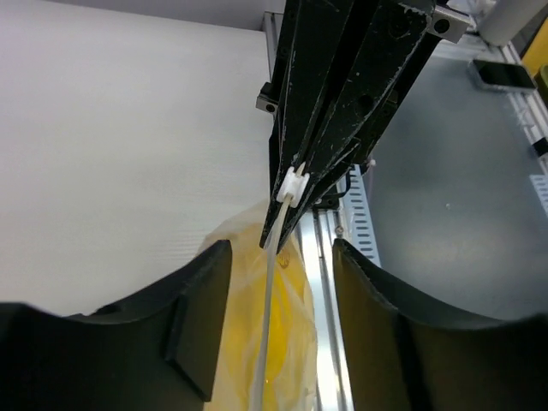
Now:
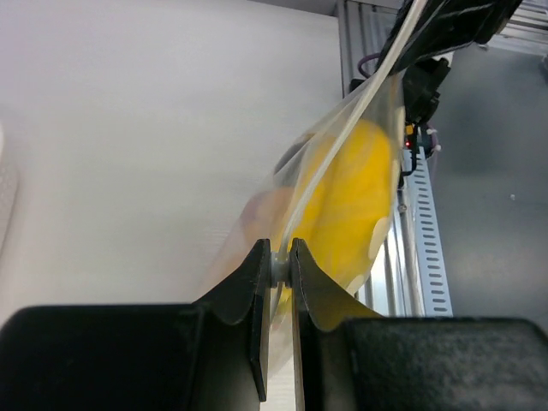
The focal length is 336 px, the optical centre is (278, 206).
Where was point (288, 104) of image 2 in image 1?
[214, 130]
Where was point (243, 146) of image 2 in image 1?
[167, 181]
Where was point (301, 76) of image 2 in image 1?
[228, 98]
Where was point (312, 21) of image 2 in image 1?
[238, 38]
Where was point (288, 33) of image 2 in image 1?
[213, 52]
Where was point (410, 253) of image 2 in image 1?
hidden
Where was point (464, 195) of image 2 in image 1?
[401, 209]
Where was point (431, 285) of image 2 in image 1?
hidden
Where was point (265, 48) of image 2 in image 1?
[188, 70]
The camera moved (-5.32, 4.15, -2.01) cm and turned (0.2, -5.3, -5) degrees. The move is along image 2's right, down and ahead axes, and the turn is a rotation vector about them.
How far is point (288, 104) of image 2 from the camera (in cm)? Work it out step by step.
Match in image 1: (214, 130)
Lens distortion: small
With the camera's turn undone = (214, 130) rotated by (-0.2, 5.3, 5) degrees = (252, 128)
Disparity in x = 252 - 288 = -36 px
Pixels from centre = 252 - 278 = -26 px
Depth = (focal length * move right - pixels from centre * move ahead) / disparity = (336 * (-5.32) - (-26) * (-2.01)) / (-36) = (-1787.52 - 52.26) / (-36) = -1839.78 / (-36) = 51.1 cm
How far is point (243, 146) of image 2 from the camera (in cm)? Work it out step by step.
Match in image 1: (167, 181)
Lens distortion: small
With the camera's turn undone = (167, 181) rotated by (-0.2, 5.3, 5) degrees = (203, 175)
Disparity in x = 203 - 243 = -40 px
Pixels from centre = 203 - 278 = -75 px
Depth = (focal length * move right - pixels from centre * move ahead) / disparity = (336 * (-5.32) - (-75) * (-2.01)) / (-40) = (-1787.52 - 150.75) / (-40) = -1938.27 / (-40) = 48.5 cm
